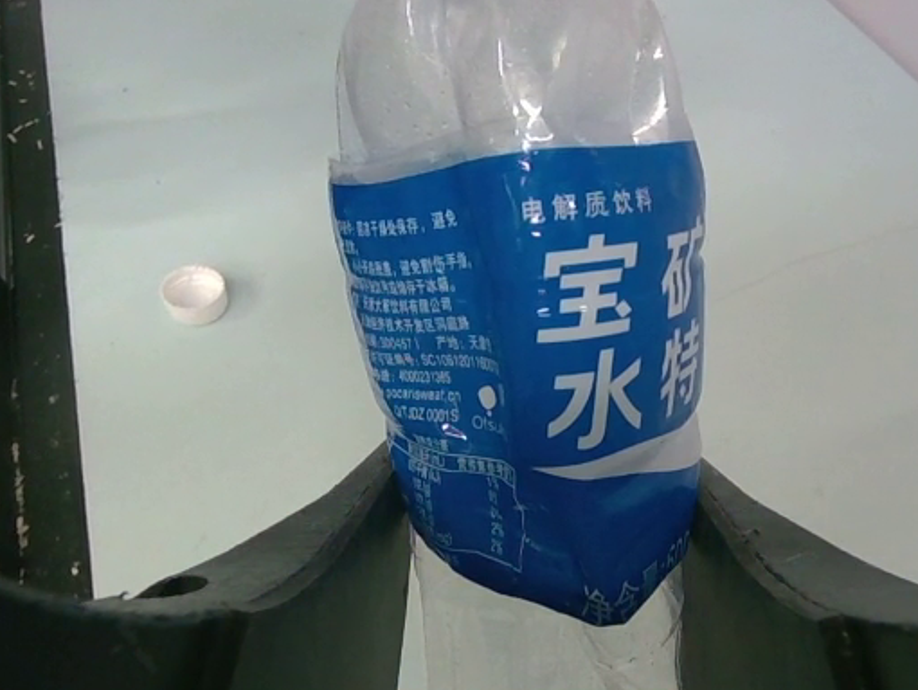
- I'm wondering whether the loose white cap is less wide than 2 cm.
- no
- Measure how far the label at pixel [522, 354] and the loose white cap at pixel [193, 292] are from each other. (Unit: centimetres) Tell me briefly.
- Roughly 34.0 cm in a straight line.
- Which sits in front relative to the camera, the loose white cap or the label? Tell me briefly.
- Closer: the label
